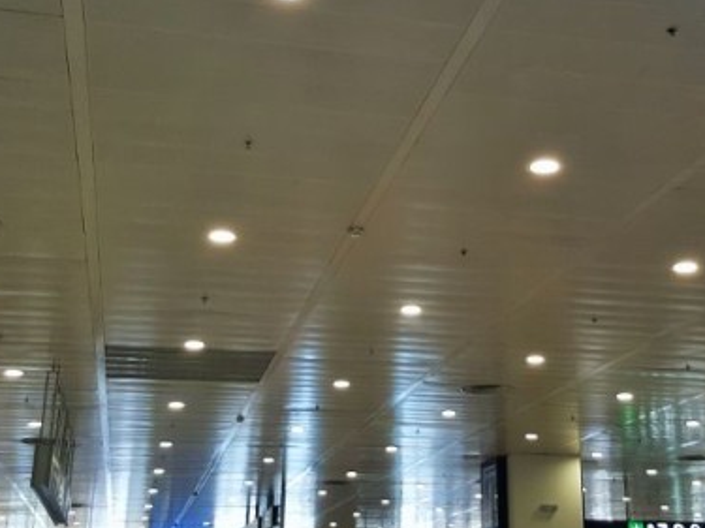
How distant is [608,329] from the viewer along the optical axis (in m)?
10.8

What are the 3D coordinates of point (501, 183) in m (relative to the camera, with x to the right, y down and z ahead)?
(0.94, -0.51, 7.05)

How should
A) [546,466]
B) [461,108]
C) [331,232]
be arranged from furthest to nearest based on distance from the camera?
[546,466] > [331,232] > [461,108]

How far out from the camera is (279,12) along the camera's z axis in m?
4.95

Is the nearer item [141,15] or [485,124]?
[141,15]

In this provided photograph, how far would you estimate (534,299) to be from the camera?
32.1ft

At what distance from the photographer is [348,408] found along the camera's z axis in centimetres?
1497

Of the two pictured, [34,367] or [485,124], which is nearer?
[485,124]

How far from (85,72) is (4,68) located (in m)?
0.38

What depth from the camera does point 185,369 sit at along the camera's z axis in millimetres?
12819

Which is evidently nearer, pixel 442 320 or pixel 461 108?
pixel 461 108

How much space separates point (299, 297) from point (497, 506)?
9.84 meters

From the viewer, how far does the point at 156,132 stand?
633cm

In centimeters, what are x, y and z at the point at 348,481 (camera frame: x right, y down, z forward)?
(-4, 424, 2234)

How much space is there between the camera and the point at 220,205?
7.59 m

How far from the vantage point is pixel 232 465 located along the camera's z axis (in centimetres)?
2076

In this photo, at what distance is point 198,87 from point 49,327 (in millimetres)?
5771

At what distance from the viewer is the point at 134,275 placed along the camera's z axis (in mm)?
9193

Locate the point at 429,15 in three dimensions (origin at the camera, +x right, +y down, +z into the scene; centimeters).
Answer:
(34, -110, 493)

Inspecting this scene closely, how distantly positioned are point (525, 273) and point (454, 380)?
4409mm

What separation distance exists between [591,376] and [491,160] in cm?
682

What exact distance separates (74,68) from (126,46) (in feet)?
1.30

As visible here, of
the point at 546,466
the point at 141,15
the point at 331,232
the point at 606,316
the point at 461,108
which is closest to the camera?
the point at 141,15
